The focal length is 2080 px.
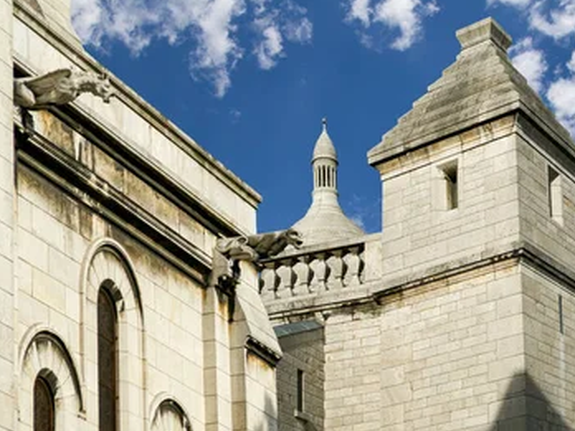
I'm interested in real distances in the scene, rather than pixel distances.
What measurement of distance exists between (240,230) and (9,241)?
263 inches

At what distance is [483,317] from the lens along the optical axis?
1187 inches

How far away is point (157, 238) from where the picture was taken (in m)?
24.7

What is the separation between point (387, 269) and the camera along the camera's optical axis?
104 feet

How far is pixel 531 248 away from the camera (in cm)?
3013

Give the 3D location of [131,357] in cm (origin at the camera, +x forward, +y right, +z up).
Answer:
(2365, -177, -161)

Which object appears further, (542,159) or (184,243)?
(542,159)

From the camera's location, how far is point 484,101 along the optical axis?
103ft

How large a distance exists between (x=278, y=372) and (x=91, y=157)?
319 inches

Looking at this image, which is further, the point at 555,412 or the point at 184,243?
the point at 555,412

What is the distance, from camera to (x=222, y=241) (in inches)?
1039

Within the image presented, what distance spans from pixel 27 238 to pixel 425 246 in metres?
10.7

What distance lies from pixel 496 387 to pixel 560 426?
1178mm

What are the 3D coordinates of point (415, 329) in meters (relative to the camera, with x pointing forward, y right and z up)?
(31.04, 1.91, -1.70)

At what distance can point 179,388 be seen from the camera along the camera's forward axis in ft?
81.5

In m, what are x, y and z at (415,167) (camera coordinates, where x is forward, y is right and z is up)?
(32.05, 1.97, 0.74)

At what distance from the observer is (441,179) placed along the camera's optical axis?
31.7m

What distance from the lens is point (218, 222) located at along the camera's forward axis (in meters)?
26.4

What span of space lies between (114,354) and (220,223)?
345cm

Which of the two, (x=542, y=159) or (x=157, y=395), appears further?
(x=542, y=159)

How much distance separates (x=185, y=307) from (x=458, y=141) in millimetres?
7441
